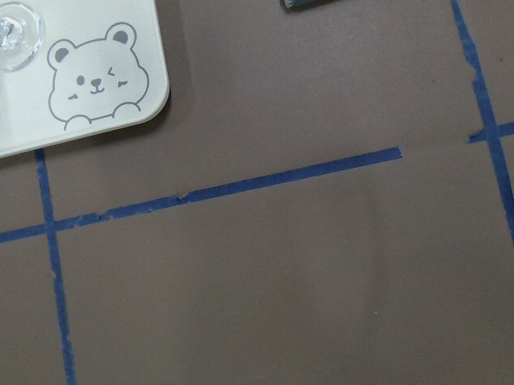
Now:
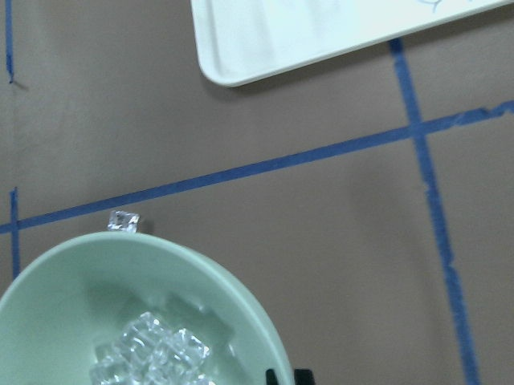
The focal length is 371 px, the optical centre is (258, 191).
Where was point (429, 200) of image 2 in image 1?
[54, 286]
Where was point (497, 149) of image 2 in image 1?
[102, 247]
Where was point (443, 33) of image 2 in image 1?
[74, 146]
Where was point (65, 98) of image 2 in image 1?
out of view
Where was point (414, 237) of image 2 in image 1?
[42, 316]
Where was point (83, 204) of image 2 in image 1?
out of view
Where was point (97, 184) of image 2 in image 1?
out of view
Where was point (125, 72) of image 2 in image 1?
out of view
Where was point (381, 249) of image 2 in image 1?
[20, 324]
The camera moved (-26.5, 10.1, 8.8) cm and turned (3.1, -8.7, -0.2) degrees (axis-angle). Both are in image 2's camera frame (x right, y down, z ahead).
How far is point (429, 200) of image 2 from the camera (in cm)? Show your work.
Same point in image 1: (54, 286)
Lens distortion: small
With the camera's turn undone = (54, 286) rotated by (-3.1, 8.7, 0.2) degrees = (120, 300)
Disparity in x = 120 - 429 = -309 px
Pixels from centre = 120 - 258 = -138 px
Depth = (focal length × move right - pixels from centre × move ahead) / disparity = (371 × (-26.5) - (-138) × 8.8) / (-309) = (-9831.5 - (-1214.4)) / (-309) = -8617.1 / (-309) = 27.9 cm
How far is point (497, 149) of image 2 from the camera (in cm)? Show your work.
Same point in image 1: (102, 247)
Lens distortion: small
With the camera's turn undone = (102, 247) rotated by (-3.1, 8.7, 0.2) degrees = (163, 264)
Disparity in x = 163 - 497 = -334 px
Pixels from centre = 163 - 258 = -95 px
Depth = (focal length × move right - pixels from centre × move ahead) / disparity = (371 × (-26.5) - (-95) × 8.8) / (-334) = (-9831.5 - (-836)) / (-334) = -8995.5 / (-334) = 26.9 cm
